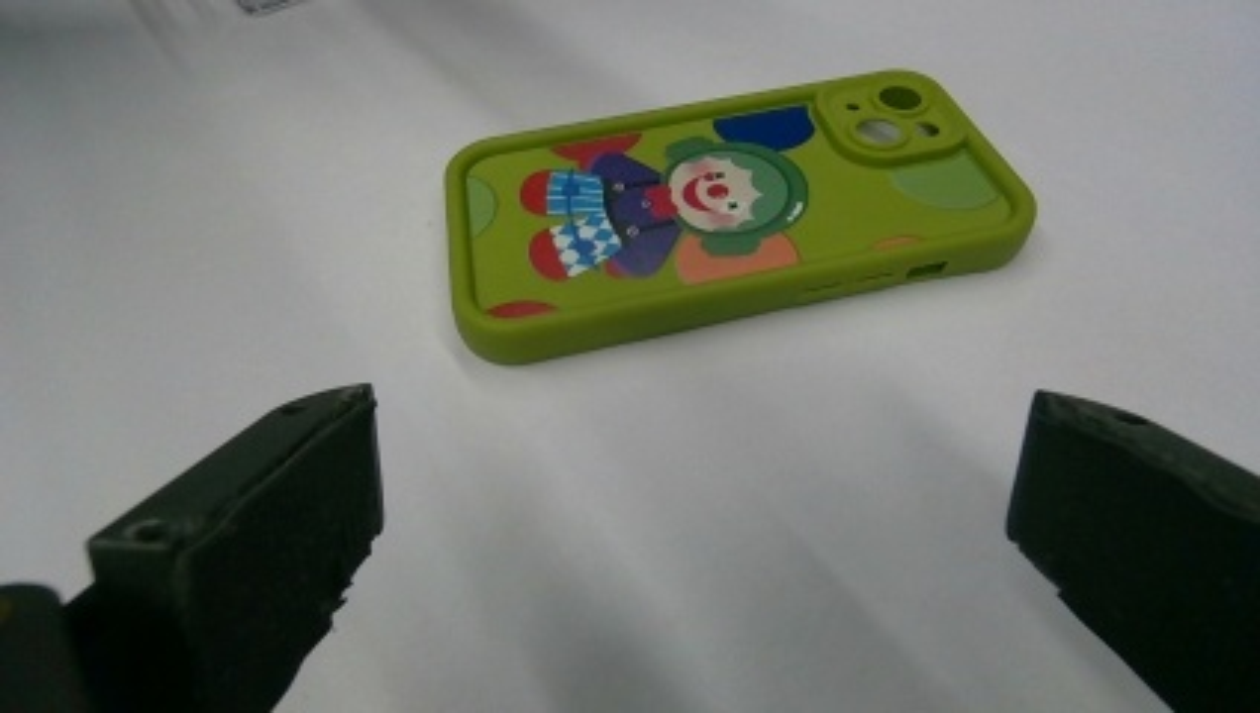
Input: how long the green case is?
Output: 149 mm
Input: What distance separates the green case from the camera?
Output: 170 mm
